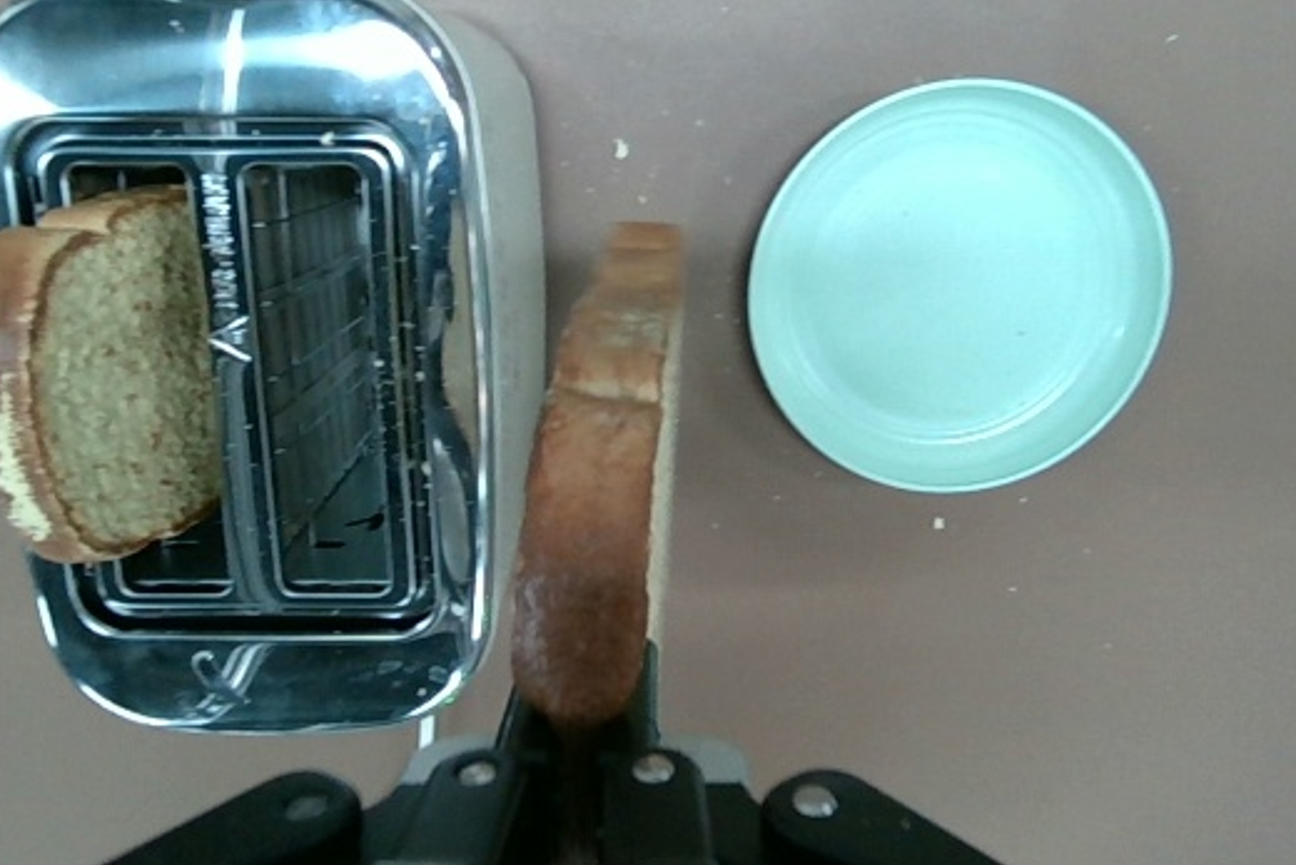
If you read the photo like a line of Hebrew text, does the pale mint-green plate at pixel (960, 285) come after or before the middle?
before
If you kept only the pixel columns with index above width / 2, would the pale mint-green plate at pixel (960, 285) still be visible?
yes
